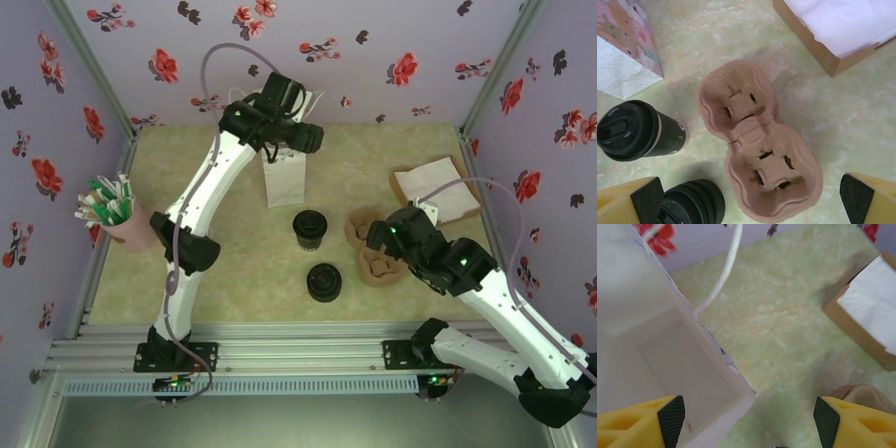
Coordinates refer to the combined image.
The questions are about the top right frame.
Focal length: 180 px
Which one is more in the foreground, the spot at pixel (644, 68) or the brown two-cup carrier located at (756, 154)?
Answer:
The closer one is the brown two-cup carrier located at (756, 154).
camera to the spot at pixel (796, 183) longer than camera to the spot at pixel (729, 212)?
Answer:
no
Is the gap between the camera and the spot at pixel (680, 22) smaller than 0.6 m?
Answer:
yes
Figure out whether the spot at pixel (738, 51) or the spot at pixel (871, 153) is nearer the camera.
Answer:
I'd say the spot at pixel (871, 153).
How far is the spot at pixel (718, 141) from me, looking through this camera? A rough figure will do.
Answer:
0.34 m from the camera.
Please determine how far apart the brown two-cup carrier located at (756, 154) and the spot at pixel (644, 68) are. A rough figure will do.
Answer:
Roughly 0.28 m.
